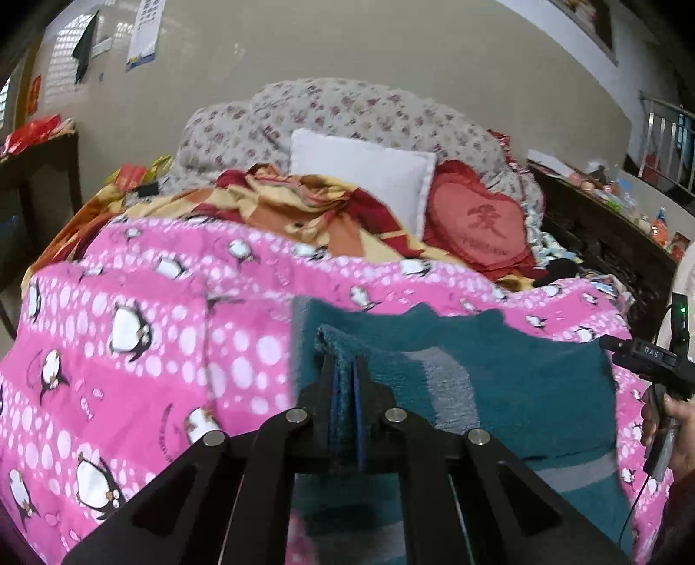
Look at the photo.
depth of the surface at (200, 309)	0.193 m
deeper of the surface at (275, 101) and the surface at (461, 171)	the surface at (461, 171)
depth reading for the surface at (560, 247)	0.711 m
